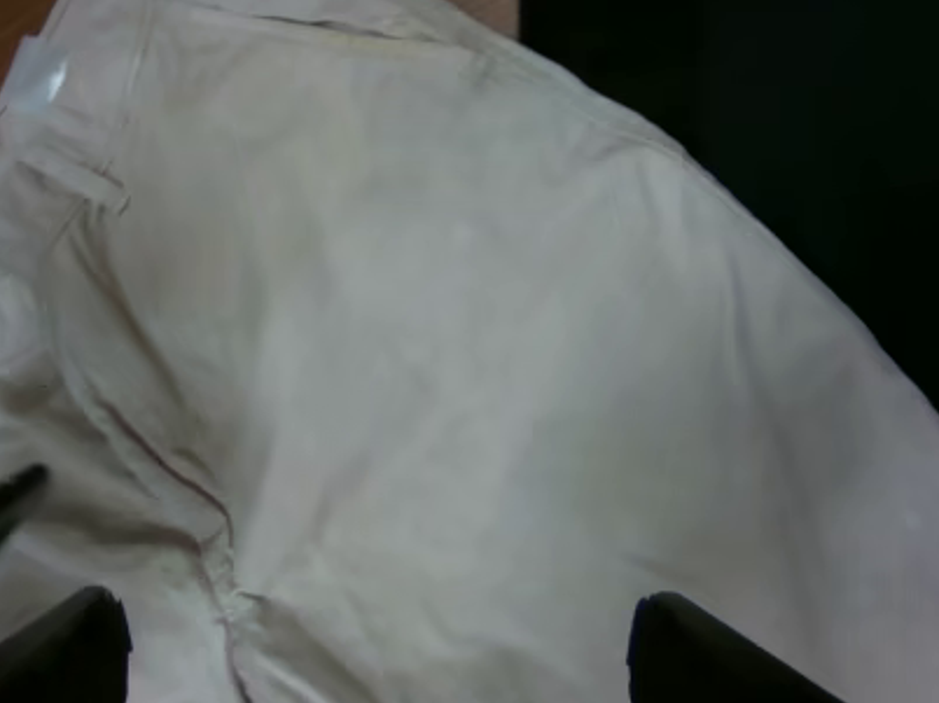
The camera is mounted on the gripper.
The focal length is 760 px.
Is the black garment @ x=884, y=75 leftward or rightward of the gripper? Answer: Right.
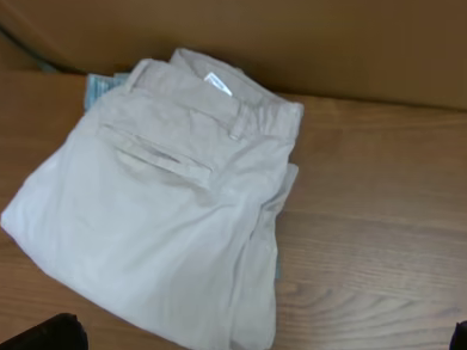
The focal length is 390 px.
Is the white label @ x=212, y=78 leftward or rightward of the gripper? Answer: Left.
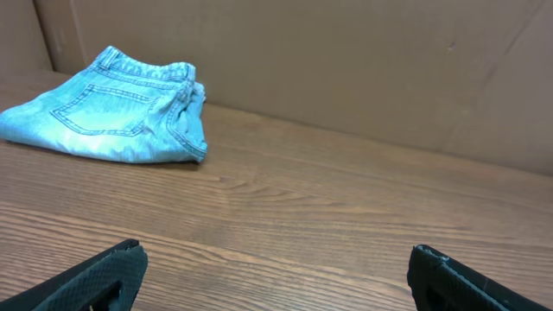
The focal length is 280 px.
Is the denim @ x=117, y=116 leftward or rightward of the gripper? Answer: Left.
